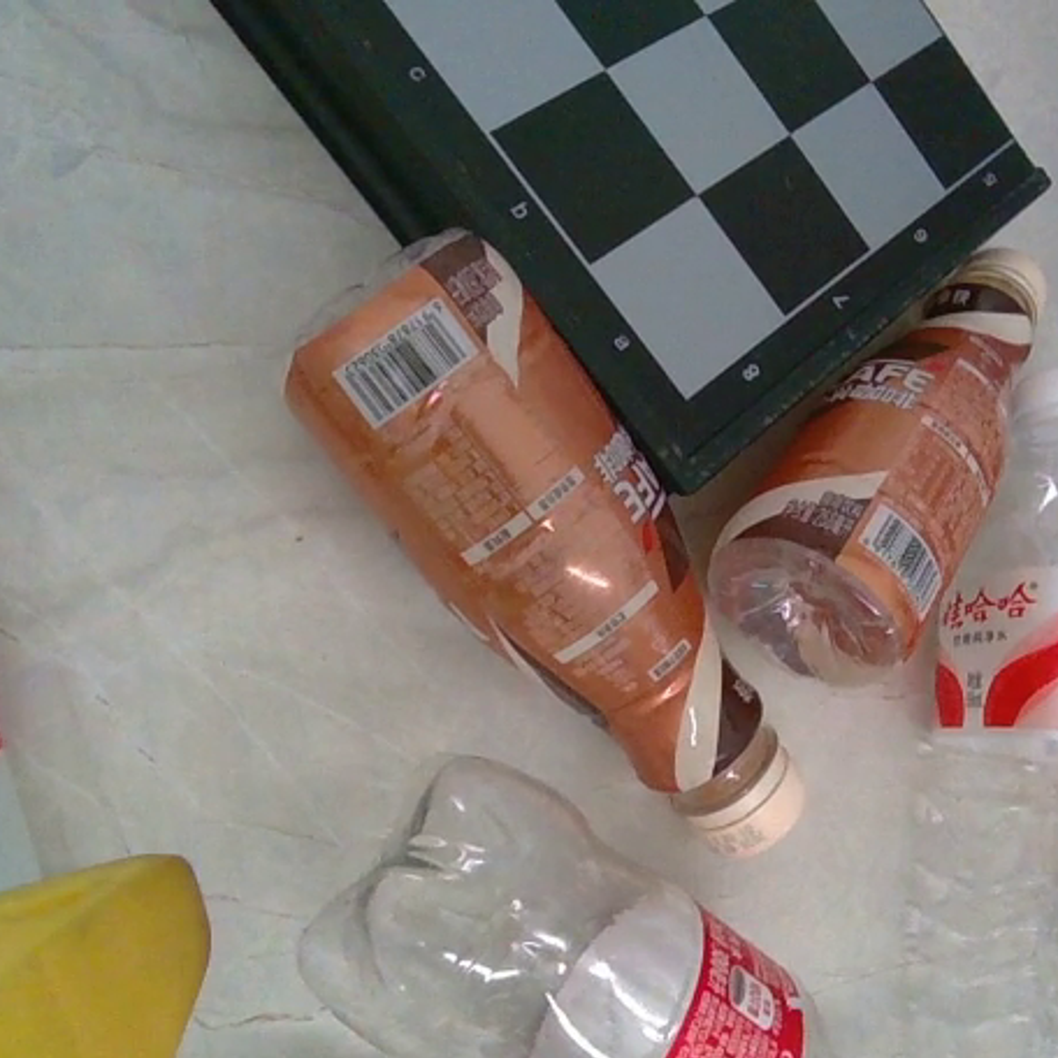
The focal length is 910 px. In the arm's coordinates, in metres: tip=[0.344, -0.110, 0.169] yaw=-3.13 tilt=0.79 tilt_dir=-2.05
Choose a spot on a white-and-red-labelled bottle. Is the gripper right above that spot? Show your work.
White-and-red-labelled bottle: at (1056, 674)
Spot straight below the gripper: (447, 843)
Gap right in the image ≈ 0.159 m
Gap up in the image ≈ 0.037 m
Image right, in the arm's axes = (cos(yaw), sin(yaw)) = (cos(-3.13), sin(-3.13)) = (-1.000, -0.012)
Image up, in the arm's axes = (-sin(yaw), cos(yaw)) = (0.012, -1.000)
Move = gap right × image right + gap up × image up = 0.159 × (-1.000, -0.012) + 0.037 × (0.012, -1.000) = (-0.159, -0.039) m
New position = tip + move = (0.344, -0.110) + (-0.159, -0.039) = (0.185, -0.149) m
Length of the move = √((-0.159)² + (-0.039)²) = 0.164 m
Lined up (within 0.02 m)? 0.164 ≥ 0.02, so no
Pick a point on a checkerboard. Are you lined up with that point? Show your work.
Checkerboard: at (690, 163)
Spot straight below the gripper: (447, 843)
Gap right in the image ≈ 0.058 m
Gap up in the image ≈ 0.170 m
Image right, in the arm's axes = (cos(yaw), sin(yaw)) = (cos(-3.13), sin(-3.13)) = (-1.000, -0.012)
Image up, in the arm's axes = (-sin(yaw), cos(yaw)) = (0.012, -1.000)
Move = gap right × image right + gap up × image up = 0.058 × (-1.000, -0.012) + 0.170 × (0.012, -1.000) = (-0.056, -0.171) m
New position = tip + move = (0.344, -0.110) + (-0.056, -0.171) = (0.288, -0.281) m
Length of the move = √((-0.056)² + (-0.171)²) = 0.180 m
Lined up (within 0.02 m)? 0.180 ≥ 0.02, so no
